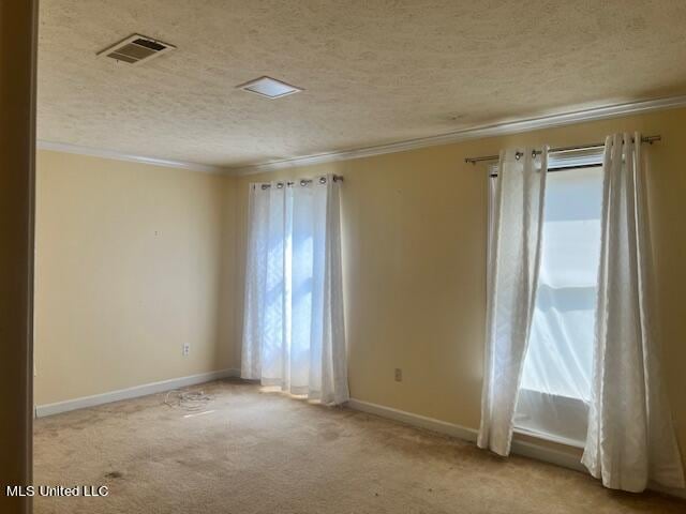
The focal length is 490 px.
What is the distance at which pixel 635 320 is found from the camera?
2943 millimetres

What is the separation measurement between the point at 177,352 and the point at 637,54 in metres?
4.75

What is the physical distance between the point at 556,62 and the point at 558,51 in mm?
141

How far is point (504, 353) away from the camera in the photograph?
3471 millimetres

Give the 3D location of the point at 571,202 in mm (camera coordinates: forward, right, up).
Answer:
(3363, 1578, 373)

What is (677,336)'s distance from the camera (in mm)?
2934

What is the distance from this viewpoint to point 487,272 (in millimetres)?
3668

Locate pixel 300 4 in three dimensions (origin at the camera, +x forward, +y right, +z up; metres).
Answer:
(1.84, -0.16, 0.95)

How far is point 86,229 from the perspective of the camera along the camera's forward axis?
4516 mm

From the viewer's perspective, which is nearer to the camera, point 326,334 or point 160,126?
point 160,126

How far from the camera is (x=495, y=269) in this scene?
352 centimetres

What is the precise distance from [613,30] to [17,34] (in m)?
2.15

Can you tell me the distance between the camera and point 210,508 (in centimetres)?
273

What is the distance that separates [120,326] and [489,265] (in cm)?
352

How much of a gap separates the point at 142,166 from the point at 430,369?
3.43 meters

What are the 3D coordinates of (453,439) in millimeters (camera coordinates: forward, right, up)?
(3779, 860, -1416)

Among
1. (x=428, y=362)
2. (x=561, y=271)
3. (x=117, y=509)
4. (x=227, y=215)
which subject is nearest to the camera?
(x=117, y=509)

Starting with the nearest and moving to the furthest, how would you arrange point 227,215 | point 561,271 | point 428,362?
point 561,271 < point 428,362 < point 227,215

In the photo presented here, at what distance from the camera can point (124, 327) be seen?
481cm

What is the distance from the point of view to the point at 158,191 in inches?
199

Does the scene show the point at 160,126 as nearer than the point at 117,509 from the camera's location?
No

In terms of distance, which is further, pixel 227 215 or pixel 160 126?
pixel 227 215

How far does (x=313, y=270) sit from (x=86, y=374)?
2315 mm
